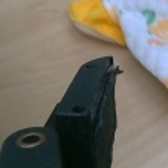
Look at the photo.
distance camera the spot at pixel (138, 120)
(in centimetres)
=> 24.6 centimetres
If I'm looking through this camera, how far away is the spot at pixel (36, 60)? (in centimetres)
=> 29.4 centimetres
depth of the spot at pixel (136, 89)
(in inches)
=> 10.3 inches
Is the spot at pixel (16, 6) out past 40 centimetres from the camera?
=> nope
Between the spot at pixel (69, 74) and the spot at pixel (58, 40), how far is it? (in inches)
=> 1.6 inches
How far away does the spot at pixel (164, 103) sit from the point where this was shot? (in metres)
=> 0.250 metres
